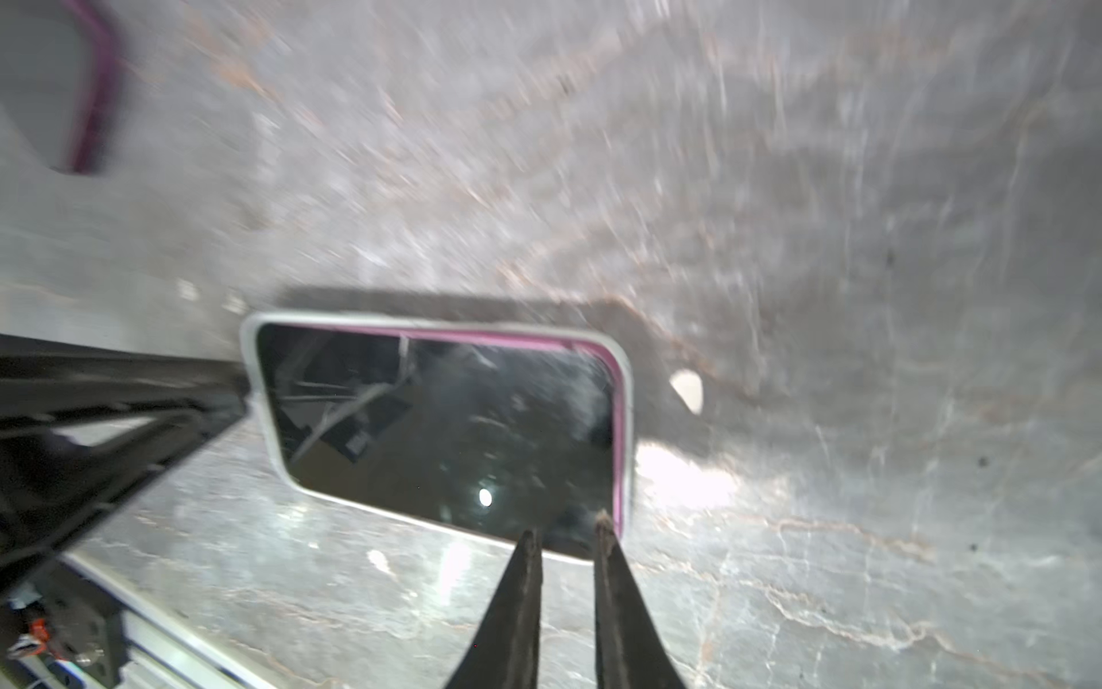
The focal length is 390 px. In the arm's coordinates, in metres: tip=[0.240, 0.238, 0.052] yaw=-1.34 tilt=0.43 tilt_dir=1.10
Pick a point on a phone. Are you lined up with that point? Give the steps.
Phone: at (465, 429)
Where the gripper would land: (594, 480)
Error right in the image: about -0.046 m
Error up in the image: about 0.011 m
Image right, in the arm's axes = (cos(yaw), sin(yaw)) = (cos(-1.34), sin(-1.34)) = (0.229, -0.973)
Image up, in the arm's axes = (-sin(yaw), cos(yaw)) = (0.973, 0.229)
Move = error right * image right + error up * image up = -0.046 * (0.229, -0.973) + 0.011 * (0.973, 0.229) = (0.000, 0.047) m
Target = tip + move = (0.240, 0.238) + (0.000, 0.047) = (0.240, 0.285) m
Distance to move = sqrt(0.000^2 + 0.047^2) = 0.047 m
Lined up (within 0.02 m)? 0.047 >= 0.02, so no
